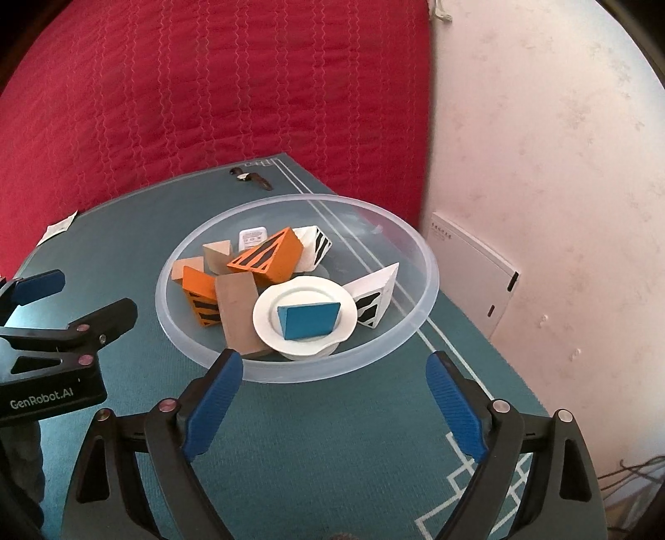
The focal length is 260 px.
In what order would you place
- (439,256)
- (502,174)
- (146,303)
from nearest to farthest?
(146,303) < (502,174) < (439,256)

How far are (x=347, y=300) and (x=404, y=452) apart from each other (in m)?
0.102

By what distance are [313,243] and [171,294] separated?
0.121 metres

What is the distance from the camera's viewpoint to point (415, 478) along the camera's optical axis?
0.329 ft

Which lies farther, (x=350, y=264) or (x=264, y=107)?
(x=264, y=107)

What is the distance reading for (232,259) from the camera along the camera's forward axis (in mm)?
206

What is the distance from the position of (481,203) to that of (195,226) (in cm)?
73.1

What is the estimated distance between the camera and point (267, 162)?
0.557 metres

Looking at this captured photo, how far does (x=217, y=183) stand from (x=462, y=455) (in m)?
0.543

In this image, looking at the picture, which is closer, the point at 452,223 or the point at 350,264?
the point at 350,264

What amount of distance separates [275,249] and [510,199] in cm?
65.9

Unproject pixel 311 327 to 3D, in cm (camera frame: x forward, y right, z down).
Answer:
(14.6, -1.2, 2.6)

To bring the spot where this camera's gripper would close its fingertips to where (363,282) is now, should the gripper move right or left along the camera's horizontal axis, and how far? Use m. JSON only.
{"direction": "right", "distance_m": 0.021}

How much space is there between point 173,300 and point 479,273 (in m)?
0.797

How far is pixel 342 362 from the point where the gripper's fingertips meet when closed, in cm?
0.8

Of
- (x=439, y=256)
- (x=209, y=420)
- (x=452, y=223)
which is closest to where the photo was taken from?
(x=209, y=420)

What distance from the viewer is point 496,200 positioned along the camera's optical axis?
59.0 cm

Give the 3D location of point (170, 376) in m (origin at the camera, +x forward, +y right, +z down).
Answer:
(0.144, -0.114, 0.066)

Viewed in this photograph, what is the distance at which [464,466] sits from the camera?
0.101m

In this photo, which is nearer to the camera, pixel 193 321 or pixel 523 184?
pixel 193 321

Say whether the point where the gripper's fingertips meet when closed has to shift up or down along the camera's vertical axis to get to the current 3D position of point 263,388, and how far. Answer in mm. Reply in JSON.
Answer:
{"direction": "down", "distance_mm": 29}

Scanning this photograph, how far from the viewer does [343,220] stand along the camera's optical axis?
0.929 feet

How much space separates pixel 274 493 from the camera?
0.095 meters

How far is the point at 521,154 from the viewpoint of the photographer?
1.509ft

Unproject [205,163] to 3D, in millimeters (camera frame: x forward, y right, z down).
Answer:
(548, -325, -302)

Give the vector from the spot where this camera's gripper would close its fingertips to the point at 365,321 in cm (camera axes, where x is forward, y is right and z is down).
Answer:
(5.1, 2.2, -0.8)

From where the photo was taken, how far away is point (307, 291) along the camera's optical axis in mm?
180
